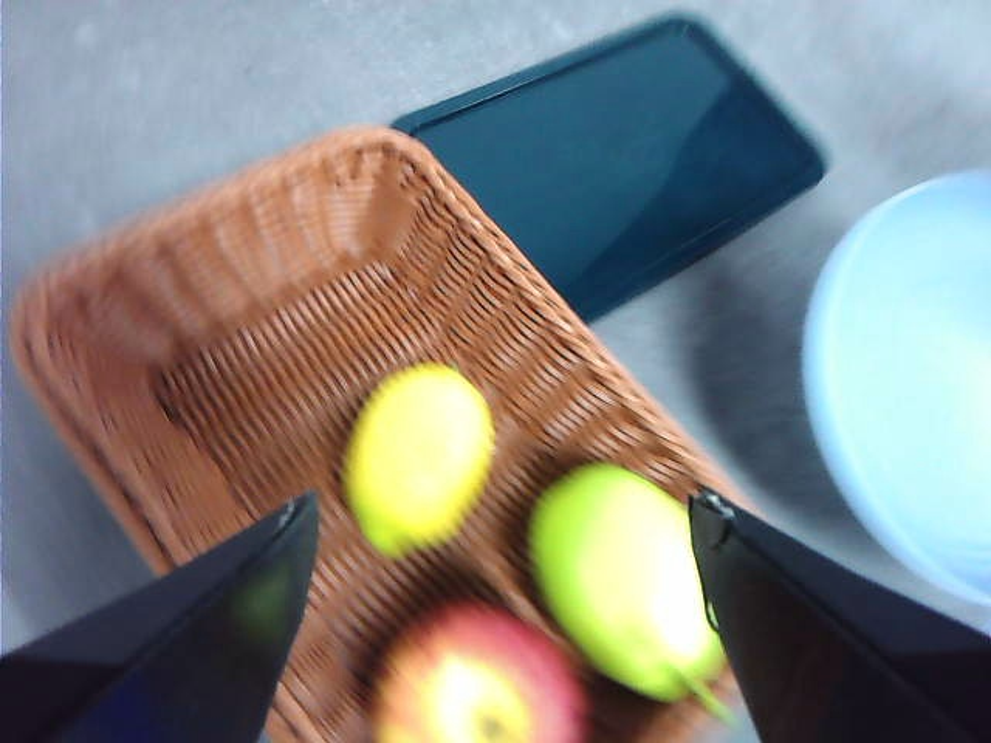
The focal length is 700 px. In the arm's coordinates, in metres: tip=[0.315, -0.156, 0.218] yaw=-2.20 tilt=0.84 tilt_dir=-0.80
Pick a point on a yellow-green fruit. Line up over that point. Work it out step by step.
Yellow-green fruit: at (627, 581)
Going straight down, the gripper lands at: (436, 616)
Offset right in the image ≈ 0.070 m
Offset up in the image ≈ 0.013 m
Image right, in the arm's axes = (cos(yaw), sin(yaw)) = (cos(-2.20), sin(-2.20)) = (-0.589, -0.808)
Image up, in the arm's axes = (-sin(yaw), cos(yaw)) = (0.808, -0.589)
Move = offset right * image right + offset up * image up = 0.070 * (-0.589, -0.808) + 0.013 * (0.808, -0.589) = (-0.031, -0.064) m
New position = tip + move = (0.315, -0.156) + (-0.031, -0.064) = (0.284, -0.220) m
Distance to move = sqrt((-0.031)^2 + (-0.064)^2) = 0.071 m
Lined up already (within 0.02 m)? 0.071 >= 0.02, so no
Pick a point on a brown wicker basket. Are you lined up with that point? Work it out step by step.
Brown wicker basket: at (234, 279)
Going straight down, the gripper lands at: (436, 616)
Offset right in the image ≈ -0.099 m
Offset up in the image ≈ 0.157 m
Image right, in the arm's axes = (cos(yaw), sin(yaw)) = (cos(-2.20), sin(-2.20)) = (-0.589, -0.808)
Image up, in the arm's axes = (-sin(yaw), cos(yaw)) = (0.808, -0.589)
Move = offset right * image right + offset up * image up = -0.099 * (-0.589, -0.808) + 0.157 * (0.808, -0.589) = (0.185, -0.012) m
New position = tip + move = (0.315, -0.156) + (0.185, -0.012) = (0.500, -0.168) m
Distance to move = sqrt(0.185^2 + (-0.012)^2) = 0.185 m
Lined up (within 0.02 m)? 0.185 >= 0.02, so no
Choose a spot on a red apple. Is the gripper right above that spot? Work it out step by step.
Red apple: at (473, 688)
Going straight down, the gripper lands at: (436, 616)
Offset right in the image ≈ 0.013 m
Offset up in the image ≈ -0.024 m
Image right, in the arm's axes = (cos(yaw), sin(yaw)) = (cos(-2.20), sin(-2.20)) = (-0.589, -0.808)
Image up, in the arm's axes = (-sin(yaw), cos(yaw)) = (0.808, -0.589)
Move = offset right * image right + offset up * image up = 0.013 * (-0.589, -0.808) + (-0.024) * (0.808, -0.589) = (-0.027, 0.004) m
New position = tip + move = (0.315, -0.156) + (-0.027, 0.004) = (0.288, -0.152) m
Distance to move = sqrt((-0.027)^2 + 0.004^2) = 0.027 m
Lined up (within 0.02 m)? 0.027 >= 0.02, so no
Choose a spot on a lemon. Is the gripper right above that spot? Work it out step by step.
Lemon: at (420, 455)
Going straight down, the gripper lands at: (436, 616)
Offset right in the image ≈ -0.008 m
Offset up in the image ≈ 0.062 m
Image right, in the arm's axes = (cos(yaw), sin(yaw)) = (cos(-2.20), sin(-2.20)) = (-0.589, -0.808)
Image up, in the arm's axes = (-sin(yaw), cos(yaw)) = (0.808, -0.589)
Move = offset right * image right + offset up * image up = -0.008 * (-0.589, -0.808) + 0.062 * (0.808, -0.589) = (0.055, -0.030) m
New position = tip + move = (0.315, -0.156) + (0.055, -0.030) = (0.370, -0.186) m
Distance to move = sqrt(0.055^2 + (-0.030)^2) = 0.063 m
Lined up (within 0.02 m)? 0.063 >= 0.02, so no
